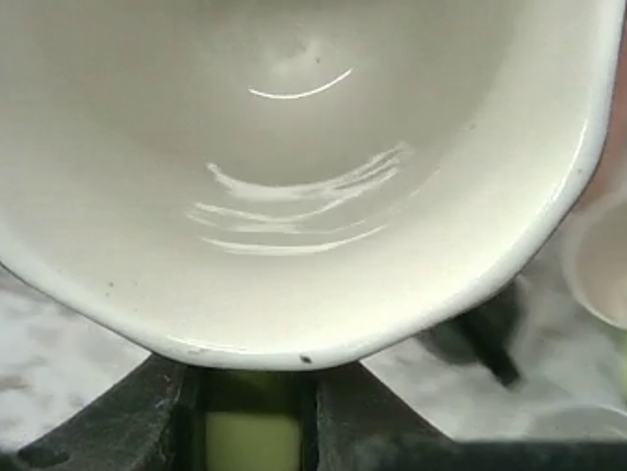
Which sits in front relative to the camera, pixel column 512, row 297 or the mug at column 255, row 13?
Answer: It's the mug at column 255, row 13.
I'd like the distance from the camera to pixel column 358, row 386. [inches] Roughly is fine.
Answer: About 4 inches from the camera.
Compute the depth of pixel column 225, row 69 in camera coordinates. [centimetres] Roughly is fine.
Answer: Around 12 centimetres.
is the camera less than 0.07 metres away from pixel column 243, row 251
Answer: no
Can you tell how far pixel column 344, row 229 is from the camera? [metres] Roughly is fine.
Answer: Roughly 0.11 metres.
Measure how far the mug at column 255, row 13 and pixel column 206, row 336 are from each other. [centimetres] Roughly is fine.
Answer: Approximately 5 centimetres.
